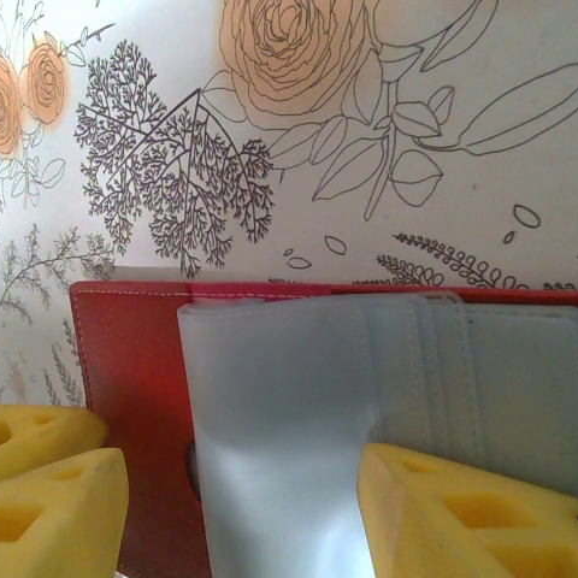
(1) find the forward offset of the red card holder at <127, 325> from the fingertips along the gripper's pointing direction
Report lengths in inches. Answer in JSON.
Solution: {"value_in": 2.2}
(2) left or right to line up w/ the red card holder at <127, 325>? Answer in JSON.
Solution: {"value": "left"}
